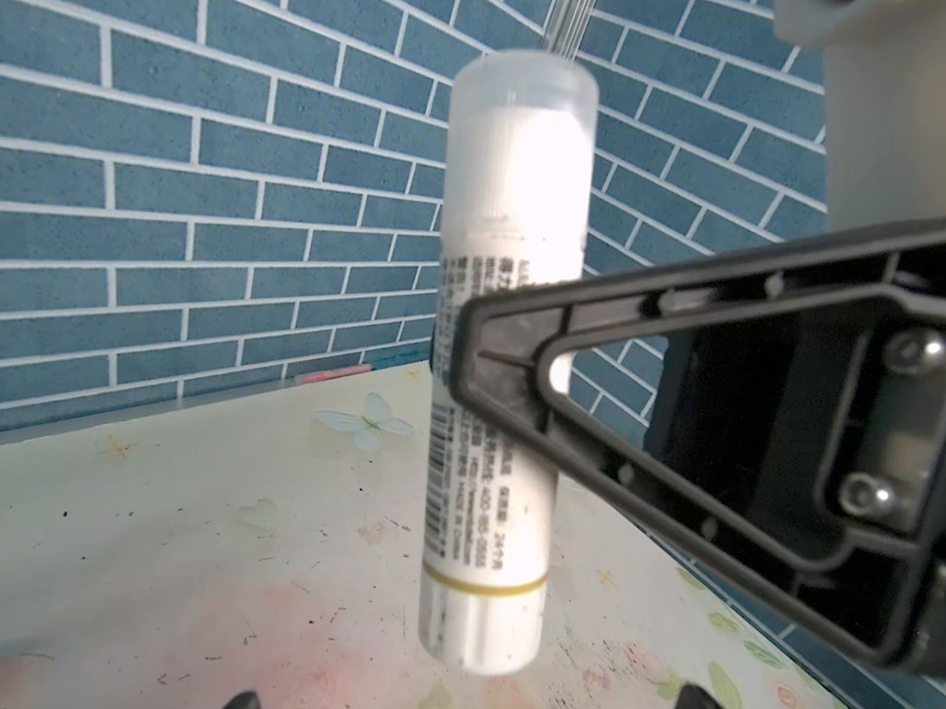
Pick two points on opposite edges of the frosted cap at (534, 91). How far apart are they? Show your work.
Actual span: about 2.5 cm
Opposite edges: (455, 82), (597, 99)
Span in the image = sqrt((597 - 455)^2 + (99 - 82)^2) = 143 px
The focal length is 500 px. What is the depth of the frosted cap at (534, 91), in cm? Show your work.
Depth = focal length * actual span / span in the image = 500 * 2.5 / 143 = 8.7 cm
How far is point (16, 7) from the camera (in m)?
0.308
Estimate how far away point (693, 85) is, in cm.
55.2
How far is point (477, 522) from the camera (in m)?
0.087
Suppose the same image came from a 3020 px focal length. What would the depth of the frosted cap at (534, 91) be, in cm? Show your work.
Depth = focal length * actual span / span in the image = 3020 * 2.5 / 143 = 52.8 cm
